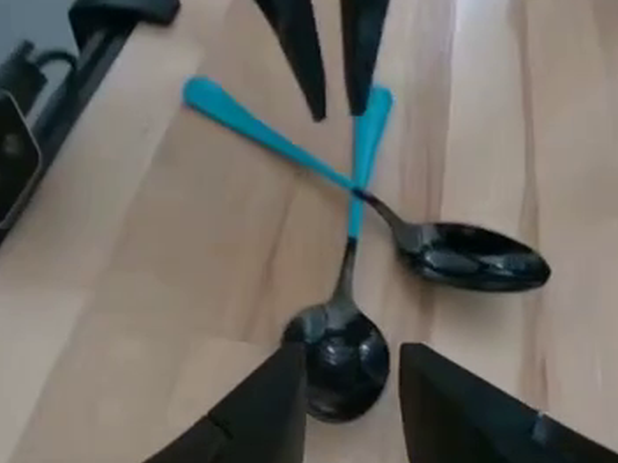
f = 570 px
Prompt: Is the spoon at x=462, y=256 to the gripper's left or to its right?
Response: Right, that's it.

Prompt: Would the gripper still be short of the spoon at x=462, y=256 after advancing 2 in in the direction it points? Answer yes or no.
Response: Yes.

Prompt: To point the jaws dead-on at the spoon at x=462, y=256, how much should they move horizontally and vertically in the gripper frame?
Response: It's 2.3 in to the right and 0.9 in down.

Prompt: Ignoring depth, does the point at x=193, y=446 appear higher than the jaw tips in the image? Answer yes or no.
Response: No.

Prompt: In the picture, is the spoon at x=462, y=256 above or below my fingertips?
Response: The spoon at x=462, y=256 appears above the fingertips in the picture.

